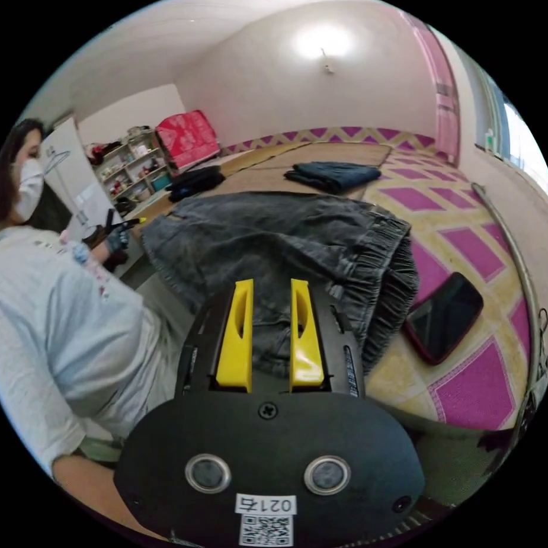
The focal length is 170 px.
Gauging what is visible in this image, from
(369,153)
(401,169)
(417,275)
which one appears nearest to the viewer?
(417,275)

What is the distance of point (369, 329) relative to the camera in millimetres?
249

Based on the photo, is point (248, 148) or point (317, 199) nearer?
point (317, 199)

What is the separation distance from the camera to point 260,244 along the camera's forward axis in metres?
0.416

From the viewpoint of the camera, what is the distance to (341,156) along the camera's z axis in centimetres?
106.5

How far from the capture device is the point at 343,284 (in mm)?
294

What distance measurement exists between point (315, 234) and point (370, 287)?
0.214 metres

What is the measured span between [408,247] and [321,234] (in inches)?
8.95

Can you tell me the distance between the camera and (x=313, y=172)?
686 millimetres

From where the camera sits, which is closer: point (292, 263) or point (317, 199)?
point (292, 263)

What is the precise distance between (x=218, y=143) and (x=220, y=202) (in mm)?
3319

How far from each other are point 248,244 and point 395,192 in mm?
633

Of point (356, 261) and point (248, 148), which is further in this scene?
point (248, 148)

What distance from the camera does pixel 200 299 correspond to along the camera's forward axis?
41.3 cm

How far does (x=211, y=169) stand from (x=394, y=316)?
4.497ft

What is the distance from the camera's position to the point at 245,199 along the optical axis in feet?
2.426

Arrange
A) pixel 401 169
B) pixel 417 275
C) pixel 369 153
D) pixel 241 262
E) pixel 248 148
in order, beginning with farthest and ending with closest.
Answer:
pixel 248 148, pixel 369 153, pixel 401 169, pixel 241 262, pixel 417 275

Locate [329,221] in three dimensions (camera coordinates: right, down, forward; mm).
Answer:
(154, -147, 444)

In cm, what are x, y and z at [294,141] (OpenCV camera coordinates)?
(31.2, -200.6, 207.7)

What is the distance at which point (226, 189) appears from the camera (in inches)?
37.83

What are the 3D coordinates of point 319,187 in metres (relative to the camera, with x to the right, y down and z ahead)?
(0.193, -0.368, 0.647)

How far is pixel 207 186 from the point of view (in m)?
1.066

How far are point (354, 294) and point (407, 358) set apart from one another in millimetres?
151
